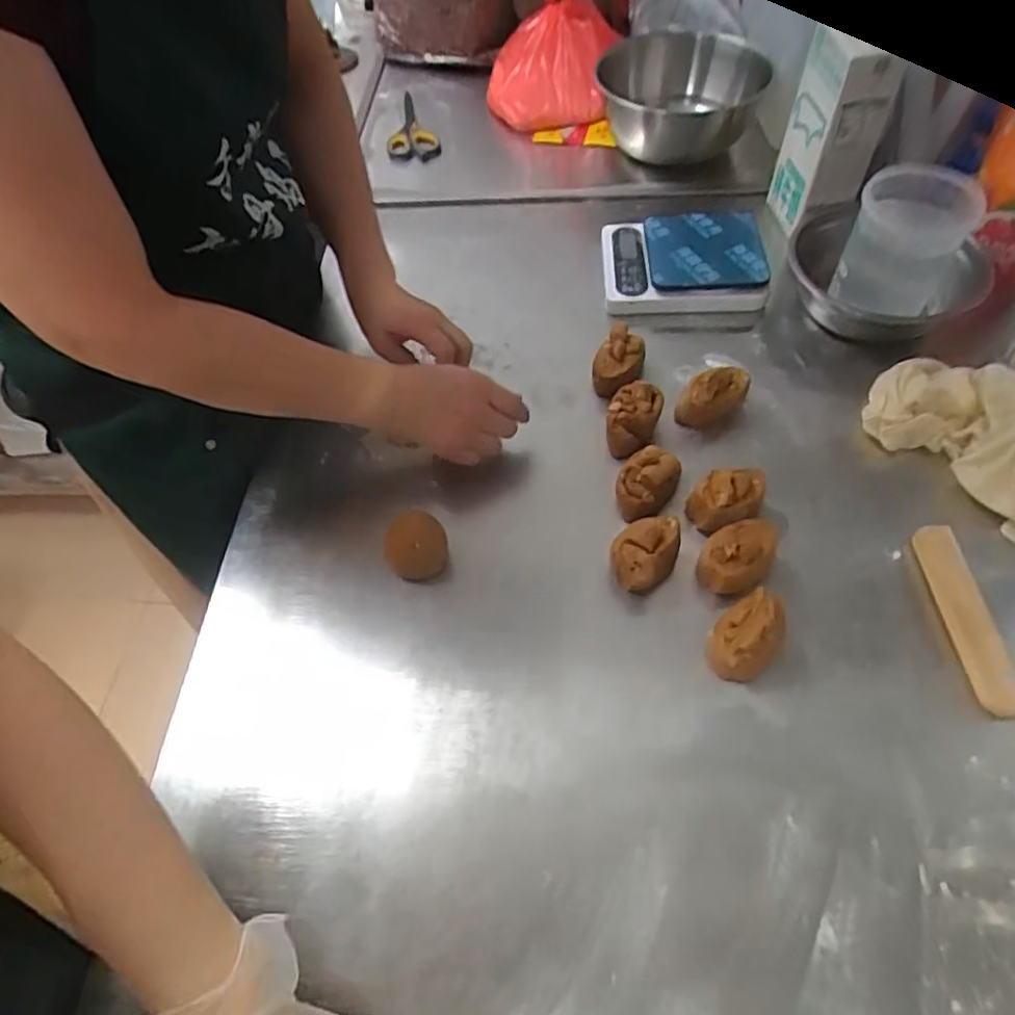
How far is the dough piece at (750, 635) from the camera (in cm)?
48.4
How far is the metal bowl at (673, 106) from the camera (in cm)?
85.7
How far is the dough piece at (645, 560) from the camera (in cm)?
53.8
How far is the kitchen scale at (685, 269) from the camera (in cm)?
73.6
